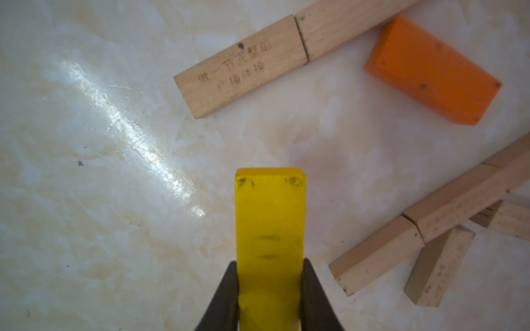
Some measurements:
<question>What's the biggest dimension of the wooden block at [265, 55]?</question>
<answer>7.5 centimetres</answer>
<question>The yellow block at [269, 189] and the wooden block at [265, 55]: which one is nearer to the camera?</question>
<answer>the yellow block</answer>
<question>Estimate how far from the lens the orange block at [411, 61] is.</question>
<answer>11.6 centimetres</answer>
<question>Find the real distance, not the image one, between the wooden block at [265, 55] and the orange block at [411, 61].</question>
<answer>9.1 centimetres</answer>
